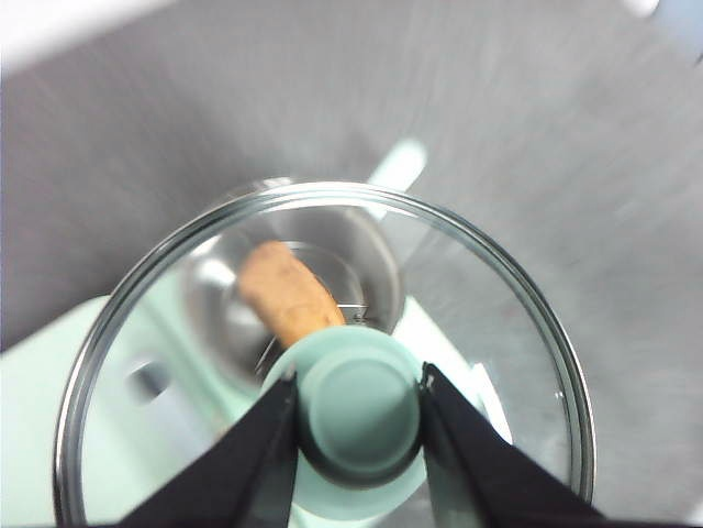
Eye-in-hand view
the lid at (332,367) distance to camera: 108 millimetres.
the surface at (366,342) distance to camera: 116 millimetres.
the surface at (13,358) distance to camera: 347 millimetres.
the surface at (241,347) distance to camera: 357 millimetres.
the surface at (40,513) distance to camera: 319 millimetres.
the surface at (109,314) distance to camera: 154 millimetres.
